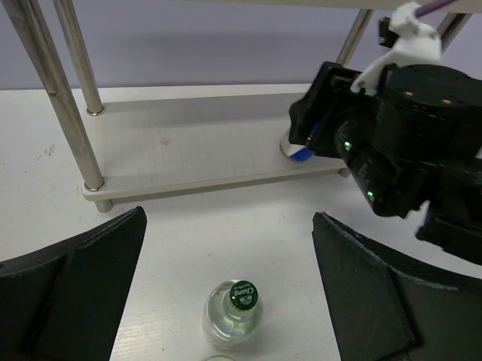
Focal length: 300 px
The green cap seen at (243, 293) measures 2.7 centimeters across.
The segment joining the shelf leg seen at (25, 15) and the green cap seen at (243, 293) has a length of 29.5 centimeters.
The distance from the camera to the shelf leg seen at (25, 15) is 22.9 centimeters.
